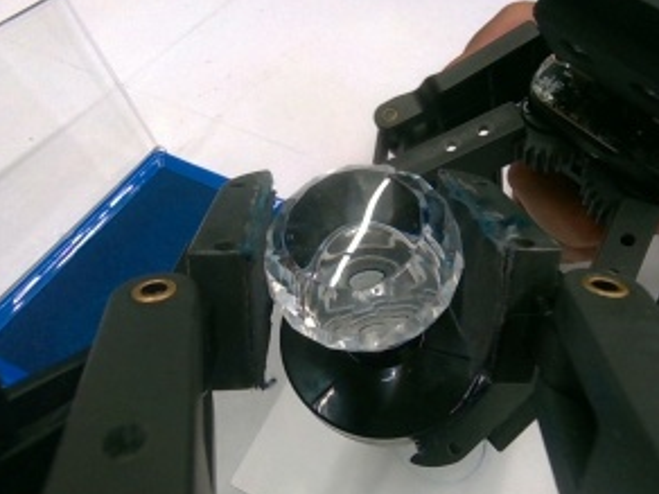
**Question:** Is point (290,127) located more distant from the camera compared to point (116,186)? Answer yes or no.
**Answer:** yes

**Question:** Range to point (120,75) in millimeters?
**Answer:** 326 millimetres

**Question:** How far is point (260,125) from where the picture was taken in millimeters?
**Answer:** 305 millimetres

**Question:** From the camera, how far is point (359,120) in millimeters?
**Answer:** 316 millimetres

